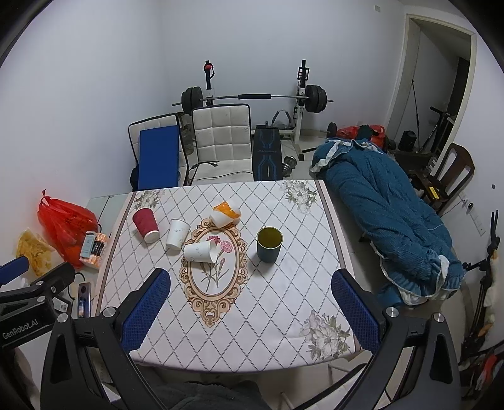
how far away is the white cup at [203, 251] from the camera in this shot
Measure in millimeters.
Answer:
548 millimeters
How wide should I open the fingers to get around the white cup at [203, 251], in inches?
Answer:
2.4 inches
